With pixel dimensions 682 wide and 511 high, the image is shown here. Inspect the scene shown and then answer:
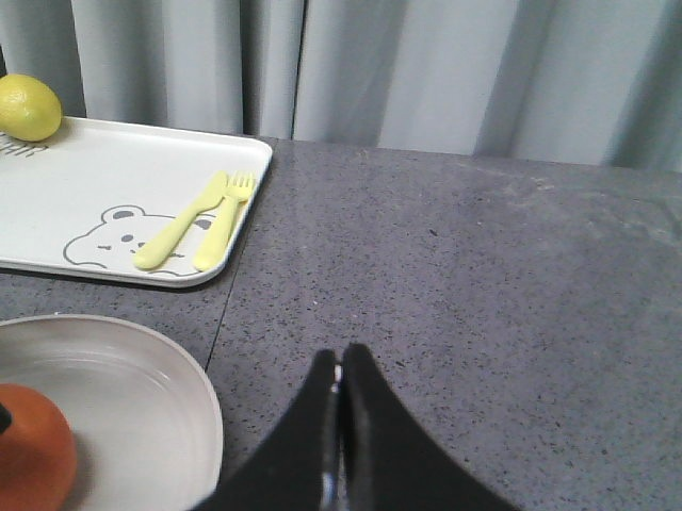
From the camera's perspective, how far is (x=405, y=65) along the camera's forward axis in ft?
2.082

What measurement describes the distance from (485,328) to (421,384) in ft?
0.264

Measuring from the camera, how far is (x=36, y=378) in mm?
314

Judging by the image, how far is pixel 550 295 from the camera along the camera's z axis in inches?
16.82

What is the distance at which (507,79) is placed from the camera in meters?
0.624

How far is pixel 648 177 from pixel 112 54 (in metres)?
0.652

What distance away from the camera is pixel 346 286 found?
41.1cm

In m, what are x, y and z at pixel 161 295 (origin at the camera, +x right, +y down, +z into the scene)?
(-0.129, 0.038, 0.384)

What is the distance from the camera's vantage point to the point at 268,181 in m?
0.546

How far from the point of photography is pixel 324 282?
1.357ft

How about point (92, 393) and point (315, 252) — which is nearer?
point (92, 393)

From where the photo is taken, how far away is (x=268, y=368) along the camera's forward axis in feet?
1.099

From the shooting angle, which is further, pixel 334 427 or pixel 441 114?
pixel 441 114

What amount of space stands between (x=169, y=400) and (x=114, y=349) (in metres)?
0.050

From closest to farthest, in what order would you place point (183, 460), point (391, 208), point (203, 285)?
point (183, 460), point (203, 285), point (391, 208)

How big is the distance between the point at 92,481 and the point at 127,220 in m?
0.244

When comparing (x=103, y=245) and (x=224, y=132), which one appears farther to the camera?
(x=224, y=132)

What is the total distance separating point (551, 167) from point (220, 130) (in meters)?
0.407

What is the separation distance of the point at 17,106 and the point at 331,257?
35.2 cm

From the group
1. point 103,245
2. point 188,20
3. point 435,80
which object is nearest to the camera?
point 103,245

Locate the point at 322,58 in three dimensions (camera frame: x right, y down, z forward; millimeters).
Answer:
(-17, -210, 598)

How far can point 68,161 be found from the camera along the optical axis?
535 mm

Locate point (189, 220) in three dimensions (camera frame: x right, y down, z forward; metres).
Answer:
(-0.129, -0.019, 0.456)
